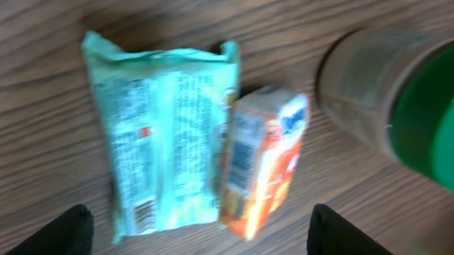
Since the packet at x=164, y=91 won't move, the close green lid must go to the left in the image to meet it.
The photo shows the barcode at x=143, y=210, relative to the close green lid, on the left.
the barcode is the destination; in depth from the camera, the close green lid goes farther
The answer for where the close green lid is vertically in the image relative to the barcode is up.
